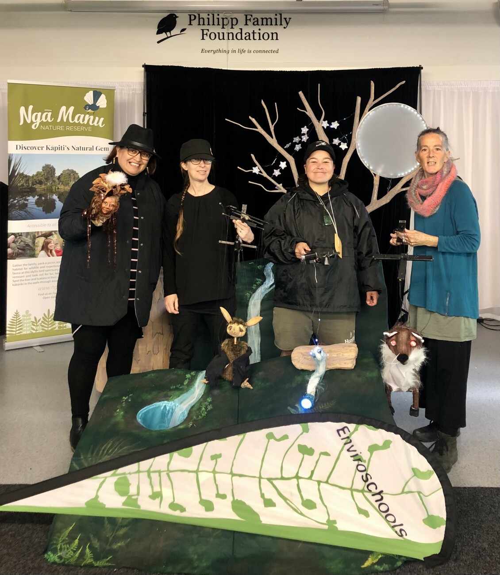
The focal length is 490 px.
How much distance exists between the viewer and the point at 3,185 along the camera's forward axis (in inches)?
170

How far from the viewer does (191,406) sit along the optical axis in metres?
1.90

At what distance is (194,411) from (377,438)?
0.68 m

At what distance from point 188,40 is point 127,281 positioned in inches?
132

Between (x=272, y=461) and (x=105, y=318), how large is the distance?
3.00ft

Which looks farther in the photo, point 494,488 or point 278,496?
point 494,488

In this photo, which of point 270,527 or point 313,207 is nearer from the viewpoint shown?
point 270,527

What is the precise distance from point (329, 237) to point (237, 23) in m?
3.34

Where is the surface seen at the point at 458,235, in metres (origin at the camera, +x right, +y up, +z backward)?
(0.85, 0.21, -1.99)

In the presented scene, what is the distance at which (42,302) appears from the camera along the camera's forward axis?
13.3ft

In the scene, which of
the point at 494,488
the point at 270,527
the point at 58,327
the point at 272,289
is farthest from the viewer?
the point at 58,327

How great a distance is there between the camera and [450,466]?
2.11m

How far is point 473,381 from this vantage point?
316cm

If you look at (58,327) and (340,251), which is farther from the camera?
(58,327)

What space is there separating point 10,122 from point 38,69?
1079mm

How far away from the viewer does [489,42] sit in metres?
4.59

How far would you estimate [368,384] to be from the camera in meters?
1.94

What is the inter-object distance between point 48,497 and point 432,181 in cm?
188

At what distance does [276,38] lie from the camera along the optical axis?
4.55 m

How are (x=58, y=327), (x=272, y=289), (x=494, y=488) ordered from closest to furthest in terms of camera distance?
(x=494, y=488)
(x=272, y=289)
(x=58, y=327)

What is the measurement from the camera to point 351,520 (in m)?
1.52

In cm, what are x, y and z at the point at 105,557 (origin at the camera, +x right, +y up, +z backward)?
(-45, -83, -150)

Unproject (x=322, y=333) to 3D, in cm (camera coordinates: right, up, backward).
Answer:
(33, -21, -222)
